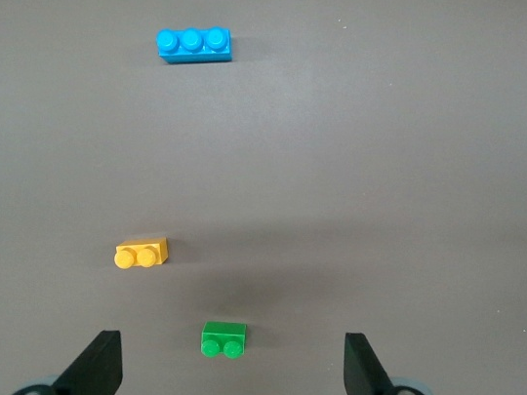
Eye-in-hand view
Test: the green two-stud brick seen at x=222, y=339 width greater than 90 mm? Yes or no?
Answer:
no
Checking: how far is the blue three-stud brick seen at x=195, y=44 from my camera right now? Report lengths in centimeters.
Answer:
Maybe 49.3 cm.
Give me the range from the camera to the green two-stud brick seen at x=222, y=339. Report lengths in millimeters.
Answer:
Looks like 553 mm.
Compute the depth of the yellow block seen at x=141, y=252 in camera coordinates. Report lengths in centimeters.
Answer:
It's 51.4 cm away.
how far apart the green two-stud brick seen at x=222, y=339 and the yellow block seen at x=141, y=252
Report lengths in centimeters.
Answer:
That's roughly 17.7 cm.
